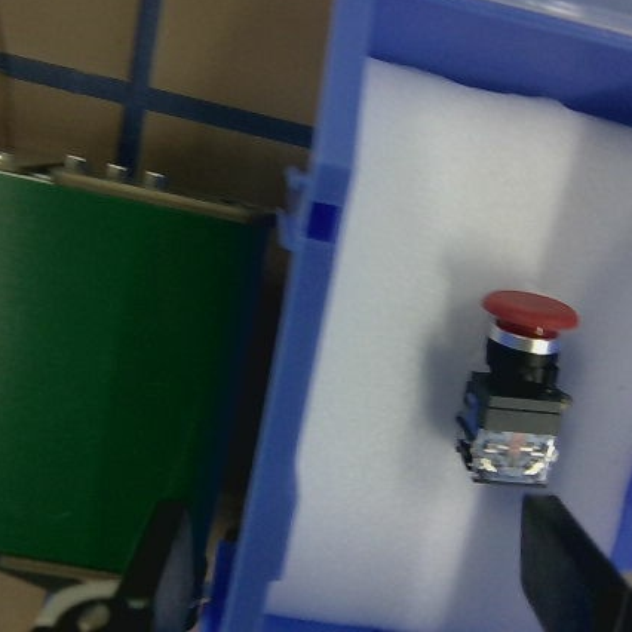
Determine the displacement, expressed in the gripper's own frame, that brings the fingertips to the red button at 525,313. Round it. 8 cm right; 3 cm up; 12 cm forward
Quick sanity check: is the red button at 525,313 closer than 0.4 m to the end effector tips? yes
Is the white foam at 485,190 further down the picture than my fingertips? no
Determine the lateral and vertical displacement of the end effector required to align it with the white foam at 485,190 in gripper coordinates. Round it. 7 cm right; 8 cm up
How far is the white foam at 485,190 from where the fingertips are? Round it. 19 cm
